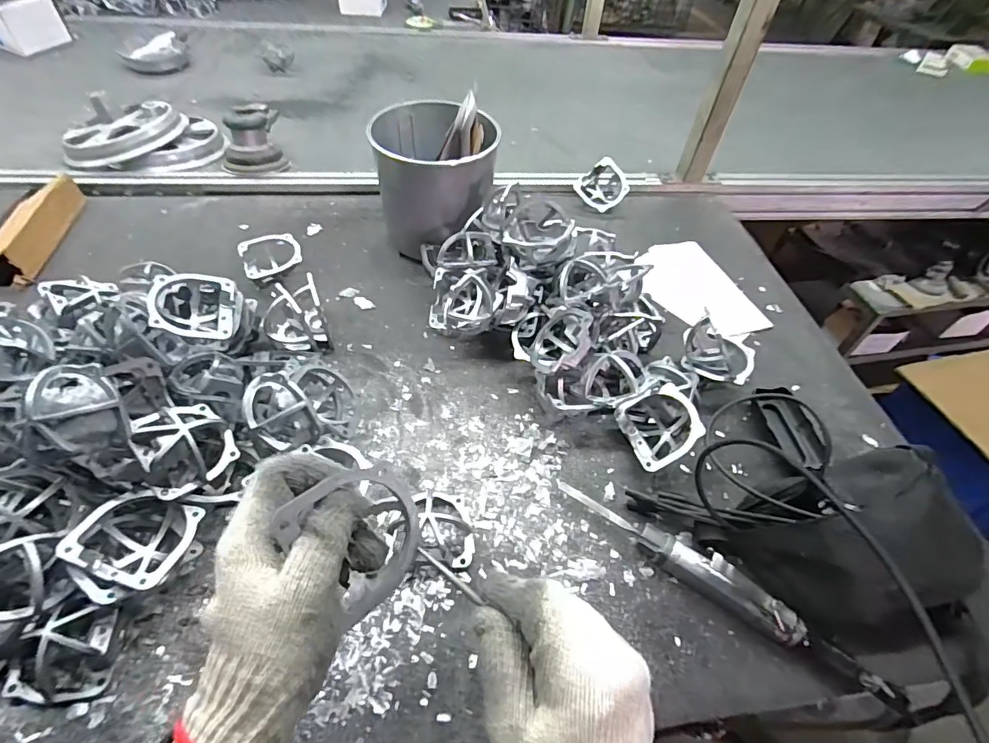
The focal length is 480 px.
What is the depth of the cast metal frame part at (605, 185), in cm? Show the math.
Edge pixels: (583, 202), (621, 170)
True size across the view ≈ 9.2 cm
Apparent size = √((621 − 583)² + (202 − 170)²) = 50 px
Distance from the camera = focal length × true size ÷ apparent size = 480 × 9.2 ÷ 50 = 88.3 cm
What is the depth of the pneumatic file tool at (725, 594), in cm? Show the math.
Edge pixels: (561, 480), (909, 704)
True size across the view ≈ 38.9 cm
Apparent size = √((909 − 561)² + (704 − 480)²) = 414 px
Distance from the camera = focal length × true size ÷ apparent size = 480 × 38.9 ÷ 414 = 45.1 cm
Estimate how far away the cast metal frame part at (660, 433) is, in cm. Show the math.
Edge pixels: (642, 393), (681, 458)
True size across the view ≈ 8.6 cm
Apparent size = √((681 − 642)² + (458 − 393)²) = 76 px
Distance from the camera = focal length × true size ÷ apparent size = 480 × 8.6 ÷ 76 = 54.3 cm
